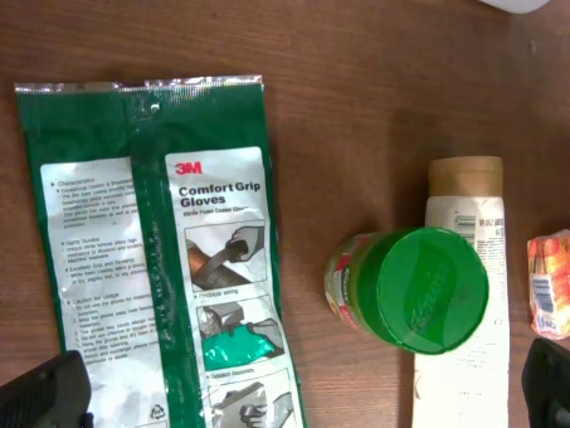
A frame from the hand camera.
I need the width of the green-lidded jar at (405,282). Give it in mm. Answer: That'd be about 59 millimetres.
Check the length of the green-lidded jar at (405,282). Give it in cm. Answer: Probably 9.4 centimetres.
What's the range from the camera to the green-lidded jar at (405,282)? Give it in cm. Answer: Maybe 20.5 centimetres.
